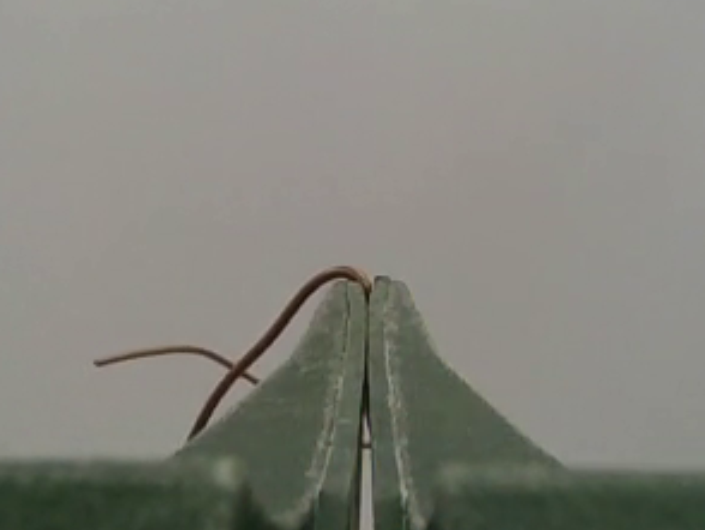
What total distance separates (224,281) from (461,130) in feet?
0.666

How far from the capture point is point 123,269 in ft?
2.255

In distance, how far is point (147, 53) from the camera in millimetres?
630

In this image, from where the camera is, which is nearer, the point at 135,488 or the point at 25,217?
the point at 135,488

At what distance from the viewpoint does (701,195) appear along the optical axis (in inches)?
26.01

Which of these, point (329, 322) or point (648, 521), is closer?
point (648, 521)

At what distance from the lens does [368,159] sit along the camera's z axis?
0.655 meters

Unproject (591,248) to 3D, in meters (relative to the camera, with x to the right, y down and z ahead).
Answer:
(0.172, -0.013, 0.678)

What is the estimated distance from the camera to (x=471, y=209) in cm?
66.8

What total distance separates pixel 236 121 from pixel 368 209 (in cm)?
11.1

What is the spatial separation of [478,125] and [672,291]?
19.2 cm

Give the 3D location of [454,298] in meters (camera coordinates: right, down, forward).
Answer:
(0.075, 0.024, 0.694)

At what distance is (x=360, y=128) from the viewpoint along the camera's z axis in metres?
0.647

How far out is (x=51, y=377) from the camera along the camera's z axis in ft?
2.360

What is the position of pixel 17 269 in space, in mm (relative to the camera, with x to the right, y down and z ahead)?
(-241, 3, 688)

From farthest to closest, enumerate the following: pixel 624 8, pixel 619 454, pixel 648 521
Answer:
pixel 619 454, pixel 624 8, pixel 648 521

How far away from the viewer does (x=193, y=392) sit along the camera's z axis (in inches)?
28.50

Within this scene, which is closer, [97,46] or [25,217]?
[97,46]

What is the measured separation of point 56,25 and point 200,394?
28.8cm

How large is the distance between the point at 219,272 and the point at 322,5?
205 millimetres

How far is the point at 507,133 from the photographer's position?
0.646 m

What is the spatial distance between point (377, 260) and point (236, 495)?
644 millimetres

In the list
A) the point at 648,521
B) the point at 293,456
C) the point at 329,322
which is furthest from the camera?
the point at 329,322
